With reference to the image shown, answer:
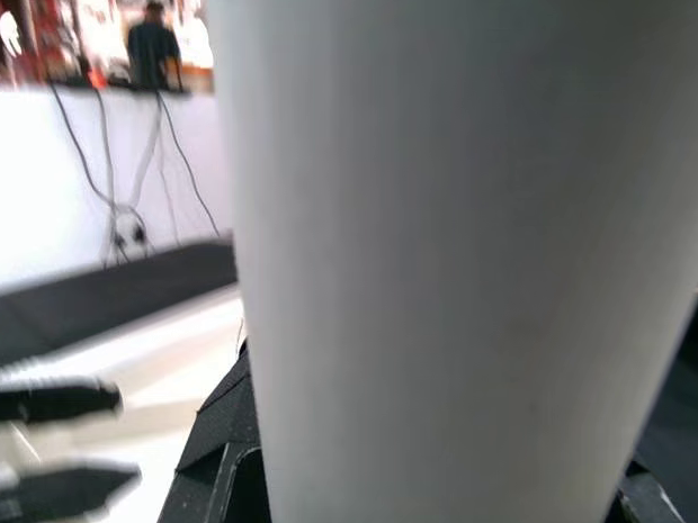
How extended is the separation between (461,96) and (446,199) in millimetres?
11

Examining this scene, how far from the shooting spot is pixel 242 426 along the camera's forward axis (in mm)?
70

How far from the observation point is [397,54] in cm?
4.6

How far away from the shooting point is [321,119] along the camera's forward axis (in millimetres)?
49

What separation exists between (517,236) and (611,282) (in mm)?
12

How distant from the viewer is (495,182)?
0.05 meters

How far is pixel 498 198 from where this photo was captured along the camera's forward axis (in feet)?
0.16

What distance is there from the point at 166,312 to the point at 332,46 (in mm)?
524

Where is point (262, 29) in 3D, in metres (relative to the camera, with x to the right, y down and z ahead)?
(-0.009, -0.025, 0.049)

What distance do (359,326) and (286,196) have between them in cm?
1.7

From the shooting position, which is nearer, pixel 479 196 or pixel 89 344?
pixel 479 196

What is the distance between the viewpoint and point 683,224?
5.1 cm

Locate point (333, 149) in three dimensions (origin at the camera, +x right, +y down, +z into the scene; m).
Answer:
(-0.002, -0.012, 0.050)

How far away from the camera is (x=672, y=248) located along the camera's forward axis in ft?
0.17

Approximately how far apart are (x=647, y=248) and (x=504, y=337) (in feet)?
0.06

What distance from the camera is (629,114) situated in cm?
4.7

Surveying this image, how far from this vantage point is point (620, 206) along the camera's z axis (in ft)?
0.16

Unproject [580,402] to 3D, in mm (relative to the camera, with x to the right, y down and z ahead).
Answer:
(27, 17, 54)

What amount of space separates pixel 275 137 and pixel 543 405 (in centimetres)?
4.4

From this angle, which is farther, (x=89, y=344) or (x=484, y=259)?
(x=89, y=344)

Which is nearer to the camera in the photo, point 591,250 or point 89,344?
point 591,250
